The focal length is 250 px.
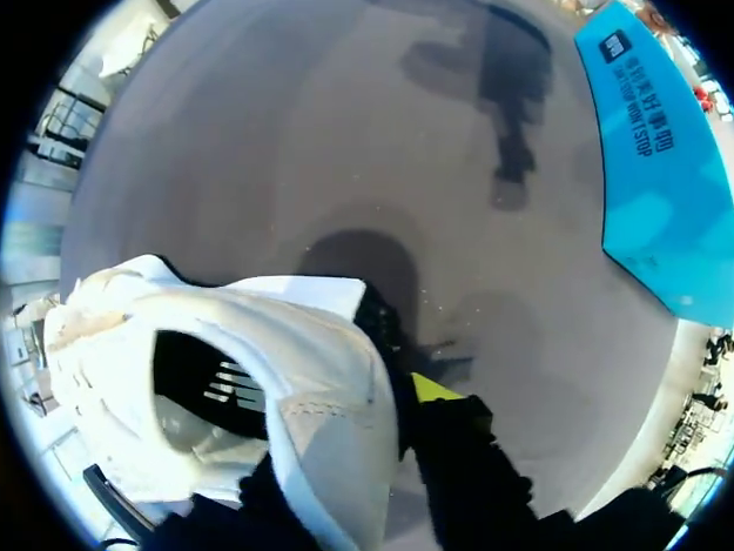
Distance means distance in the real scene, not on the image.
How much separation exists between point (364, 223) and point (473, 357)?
0.105 m

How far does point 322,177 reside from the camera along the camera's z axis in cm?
13.5

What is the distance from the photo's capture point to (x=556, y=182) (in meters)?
0.134

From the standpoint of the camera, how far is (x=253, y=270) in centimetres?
13.7

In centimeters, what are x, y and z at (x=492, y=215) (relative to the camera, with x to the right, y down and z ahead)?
(7.7, -3.8, 13.6)

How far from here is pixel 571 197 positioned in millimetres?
135

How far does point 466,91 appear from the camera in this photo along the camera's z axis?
5.23 inches

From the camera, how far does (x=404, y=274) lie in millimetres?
137

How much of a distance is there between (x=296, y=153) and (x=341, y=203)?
45mm

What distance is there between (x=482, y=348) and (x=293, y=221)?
0.138m

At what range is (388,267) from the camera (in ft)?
0.449

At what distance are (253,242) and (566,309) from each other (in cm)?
21.9

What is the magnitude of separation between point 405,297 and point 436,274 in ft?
0.072

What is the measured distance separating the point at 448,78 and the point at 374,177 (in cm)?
10.5

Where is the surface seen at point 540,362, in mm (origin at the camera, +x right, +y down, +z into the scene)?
(125, 63, 139)

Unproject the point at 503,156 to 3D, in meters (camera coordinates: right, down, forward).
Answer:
(0.090, -0.081, 0.134)

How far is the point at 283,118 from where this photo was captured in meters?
0.134

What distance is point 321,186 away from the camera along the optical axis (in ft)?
0.444
